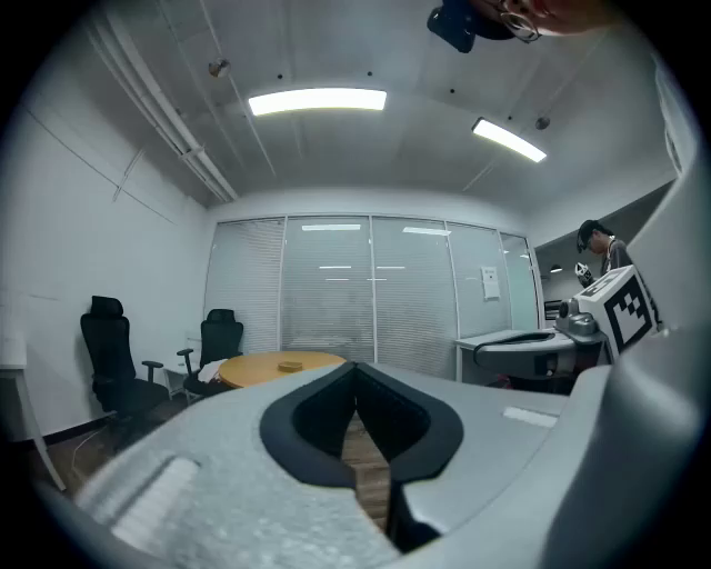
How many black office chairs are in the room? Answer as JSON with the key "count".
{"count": 2}

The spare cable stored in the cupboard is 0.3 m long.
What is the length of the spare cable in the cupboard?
0.3 m

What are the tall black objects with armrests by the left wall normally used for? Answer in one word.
Sitting

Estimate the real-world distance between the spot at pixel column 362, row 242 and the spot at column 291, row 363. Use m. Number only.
1.60

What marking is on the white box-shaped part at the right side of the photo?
A black and white square marker

